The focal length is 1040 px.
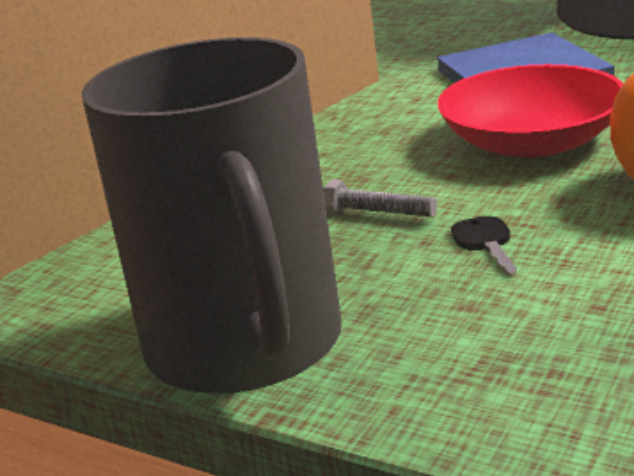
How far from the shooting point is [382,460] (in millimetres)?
355

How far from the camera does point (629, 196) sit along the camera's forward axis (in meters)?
0.498

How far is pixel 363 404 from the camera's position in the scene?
38.3 centimetres

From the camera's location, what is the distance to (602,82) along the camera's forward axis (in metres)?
0.571

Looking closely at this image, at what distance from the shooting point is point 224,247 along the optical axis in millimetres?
370

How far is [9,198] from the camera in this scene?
0.500 meters

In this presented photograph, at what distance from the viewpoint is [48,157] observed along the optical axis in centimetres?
51.1

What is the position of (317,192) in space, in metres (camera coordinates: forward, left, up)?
(0.393, 0.000, 0.017)

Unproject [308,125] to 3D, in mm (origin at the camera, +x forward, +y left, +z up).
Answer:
(381, 3, 41)

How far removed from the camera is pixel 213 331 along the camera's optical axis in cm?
38.6

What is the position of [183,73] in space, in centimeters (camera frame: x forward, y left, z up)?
(42.2, 5.5, 6.7)

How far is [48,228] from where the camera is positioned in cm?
52.1
